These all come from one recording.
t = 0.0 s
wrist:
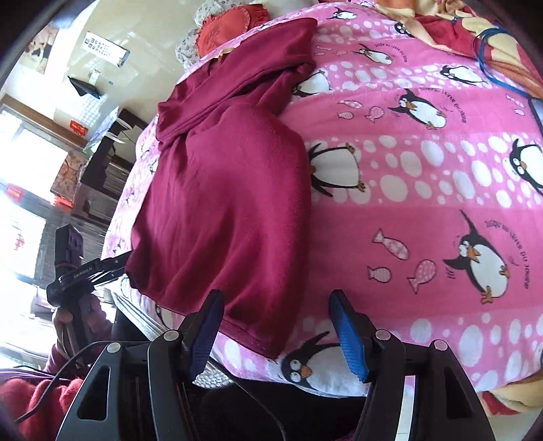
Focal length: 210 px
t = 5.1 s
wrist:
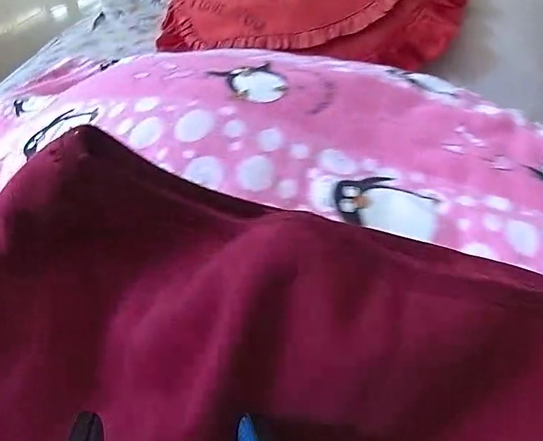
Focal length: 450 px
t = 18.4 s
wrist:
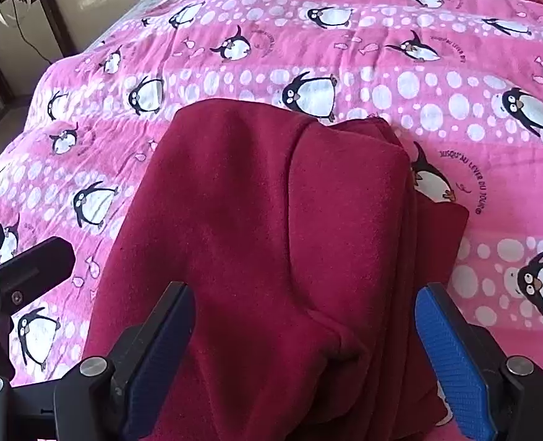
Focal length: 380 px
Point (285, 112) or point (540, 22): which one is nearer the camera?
Point (285, 112)
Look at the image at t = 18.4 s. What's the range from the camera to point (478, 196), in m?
About 0.235 meters
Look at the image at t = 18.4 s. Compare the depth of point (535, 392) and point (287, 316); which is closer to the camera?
Point (535, 392)
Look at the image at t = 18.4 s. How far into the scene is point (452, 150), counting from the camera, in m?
About 0.255 meters
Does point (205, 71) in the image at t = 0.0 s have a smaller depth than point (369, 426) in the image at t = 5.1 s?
No
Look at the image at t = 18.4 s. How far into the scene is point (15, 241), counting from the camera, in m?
About 0.322 meters
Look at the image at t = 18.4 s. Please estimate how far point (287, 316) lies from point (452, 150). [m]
About 0.177 meters
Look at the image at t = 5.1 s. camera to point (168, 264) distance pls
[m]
About 0.156 meters
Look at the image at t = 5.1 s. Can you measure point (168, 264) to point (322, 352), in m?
About 0.063 meters
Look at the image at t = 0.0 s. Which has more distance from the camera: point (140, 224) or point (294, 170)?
Point (140, 224)
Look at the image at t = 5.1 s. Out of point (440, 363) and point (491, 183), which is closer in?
Point (440, 363)
